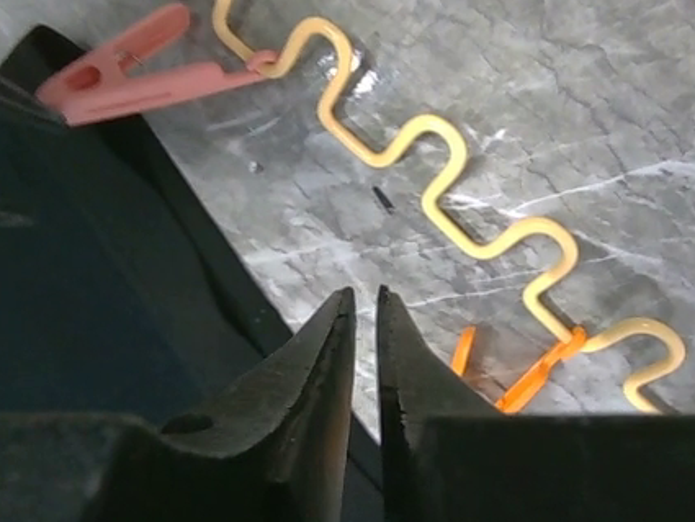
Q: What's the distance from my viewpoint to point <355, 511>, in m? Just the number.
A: 0.286
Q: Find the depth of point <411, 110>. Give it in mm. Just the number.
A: 215
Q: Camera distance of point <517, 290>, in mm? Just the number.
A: 227
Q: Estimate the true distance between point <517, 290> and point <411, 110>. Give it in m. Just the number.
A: 0.074
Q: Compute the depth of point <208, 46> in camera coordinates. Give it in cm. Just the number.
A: 23.2
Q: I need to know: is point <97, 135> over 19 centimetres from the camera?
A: yes
